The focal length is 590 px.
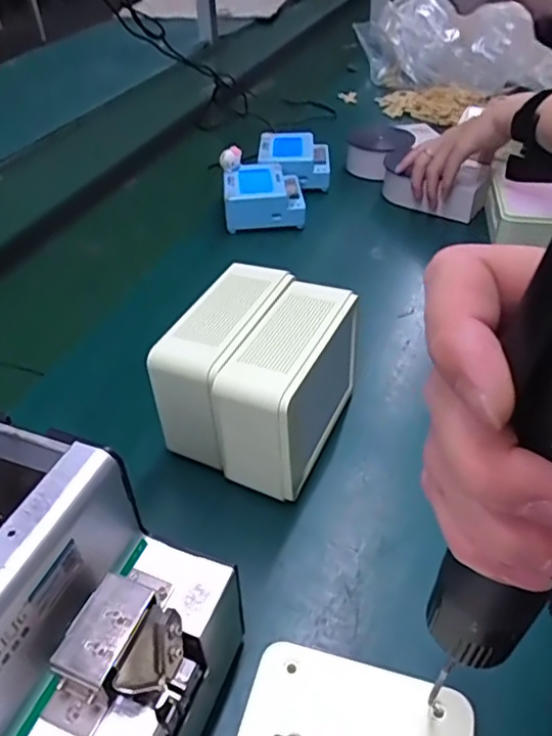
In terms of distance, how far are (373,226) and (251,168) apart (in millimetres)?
178

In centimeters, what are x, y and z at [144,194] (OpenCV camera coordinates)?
(-19.1, -25.1, 85.2)

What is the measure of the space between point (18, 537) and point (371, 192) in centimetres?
69.9

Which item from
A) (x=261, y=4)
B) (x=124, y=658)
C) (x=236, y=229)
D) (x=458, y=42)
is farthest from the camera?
(x=261, y=4)

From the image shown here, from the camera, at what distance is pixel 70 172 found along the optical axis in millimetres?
1026

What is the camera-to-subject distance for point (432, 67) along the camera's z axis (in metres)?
1.05

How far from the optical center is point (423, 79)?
108.1 cm

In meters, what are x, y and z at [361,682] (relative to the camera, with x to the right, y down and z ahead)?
(0.041, 0.151, 0.282)

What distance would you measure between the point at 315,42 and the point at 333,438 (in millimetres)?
1254

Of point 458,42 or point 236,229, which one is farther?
point 458,42

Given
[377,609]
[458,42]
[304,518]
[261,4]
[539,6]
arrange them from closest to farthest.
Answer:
[377,609] → [304,518] → [539,6] → [458,42] → [261,4]

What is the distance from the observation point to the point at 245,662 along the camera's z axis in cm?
34.5

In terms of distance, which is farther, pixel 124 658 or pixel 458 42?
pixel 458 42

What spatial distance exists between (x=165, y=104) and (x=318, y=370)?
89.2cm

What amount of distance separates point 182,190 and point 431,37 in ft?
1.90

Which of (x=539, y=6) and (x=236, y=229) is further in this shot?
(x=539, y=6)

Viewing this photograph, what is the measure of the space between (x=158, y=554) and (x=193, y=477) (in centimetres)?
13.6

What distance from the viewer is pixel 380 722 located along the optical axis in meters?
0.27

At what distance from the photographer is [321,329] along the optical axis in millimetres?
413

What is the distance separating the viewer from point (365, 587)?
0.38 m

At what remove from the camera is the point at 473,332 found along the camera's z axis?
0.14m

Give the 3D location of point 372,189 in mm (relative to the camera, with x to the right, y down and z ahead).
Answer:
(135, -249, 819)

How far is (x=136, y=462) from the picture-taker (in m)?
0.46
